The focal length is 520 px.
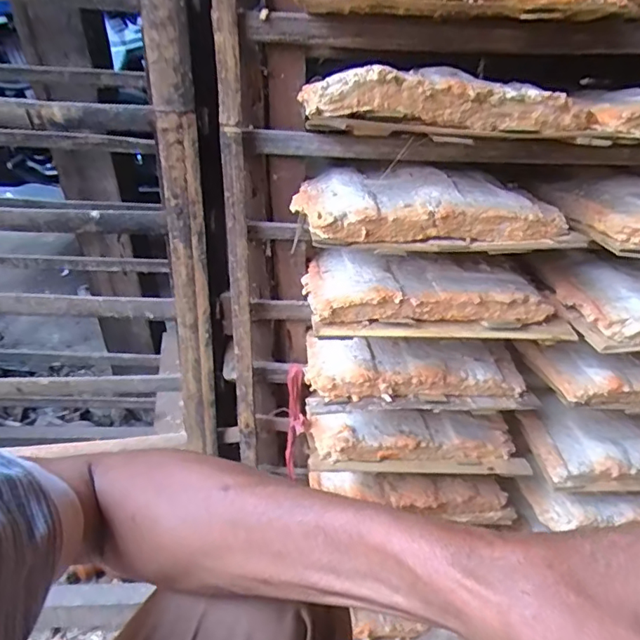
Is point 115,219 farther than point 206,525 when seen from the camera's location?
Yes

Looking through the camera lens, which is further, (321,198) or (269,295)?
(269,295)

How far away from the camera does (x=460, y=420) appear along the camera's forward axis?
1.886 feet

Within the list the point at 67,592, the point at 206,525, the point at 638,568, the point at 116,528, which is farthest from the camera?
the point at 67,592

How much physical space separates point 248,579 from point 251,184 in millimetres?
332

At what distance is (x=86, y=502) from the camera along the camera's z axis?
330 millimetres

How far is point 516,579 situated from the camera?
181 millimetres

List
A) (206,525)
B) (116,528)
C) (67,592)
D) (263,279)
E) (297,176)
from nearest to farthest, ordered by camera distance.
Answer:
1. (206,525)
2. (116,528)
3. (297,176)
4. (263,279)
5. (67,592)

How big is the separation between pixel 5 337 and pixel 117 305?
1.00m

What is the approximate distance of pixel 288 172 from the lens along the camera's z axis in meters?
0.48

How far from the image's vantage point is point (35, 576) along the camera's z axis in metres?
0.27

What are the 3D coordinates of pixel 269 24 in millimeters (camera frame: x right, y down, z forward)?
(-40, -231, 406)

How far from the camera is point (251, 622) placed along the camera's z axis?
295mm

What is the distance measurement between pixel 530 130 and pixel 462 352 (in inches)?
9.09

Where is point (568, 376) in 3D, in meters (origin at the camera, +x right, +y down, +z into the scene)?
(0.241, 0.055, 0.502)

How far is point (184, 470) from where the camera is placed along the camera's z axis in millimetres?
306

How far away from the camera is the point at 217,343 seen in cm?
55.8

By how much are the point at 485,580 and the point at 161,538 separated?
18.9 centimetres

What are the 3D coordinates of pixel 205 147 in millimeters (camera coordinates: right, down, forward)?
(-102, -154, 462)

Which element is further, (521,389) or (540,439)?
(540,439)

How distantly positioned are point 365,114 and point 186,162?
181 millimetres

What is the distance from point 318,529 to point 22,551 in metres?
0.15

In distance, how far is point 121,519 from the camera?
0.31m
